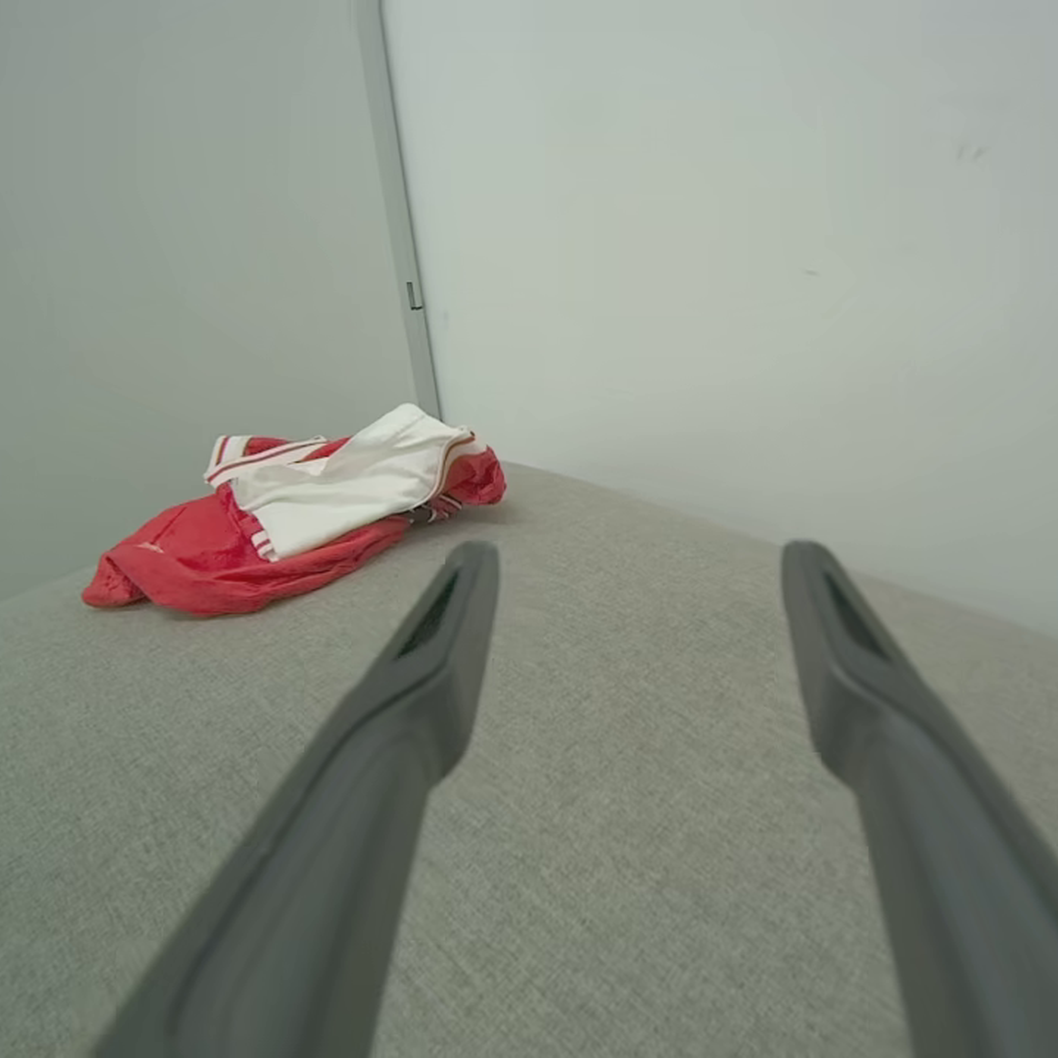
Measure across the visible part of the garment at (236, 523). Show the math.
Physical size ~ 23.8 cm
Edge pixels: (96, 573), (476, 440)
Apparent size = sqrt((476 - 96)**2 + (573 - 440)**2) = 403 px
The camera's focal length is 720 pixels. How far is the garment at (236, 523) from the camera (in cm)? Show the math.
Distance = focal length * physical size / apparent size = 720 * 23.8 / 403 = 42.5 cm
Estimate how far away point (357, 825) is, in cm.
6.7
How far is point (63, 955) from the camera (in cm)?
22.7
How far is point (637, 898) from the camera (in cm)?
23.6
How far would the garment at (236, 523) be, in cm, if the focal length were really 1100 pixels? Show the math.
Distance = focal length * physical size / apparent size = 1100 * 23.8 / 403 = 65.0 cm
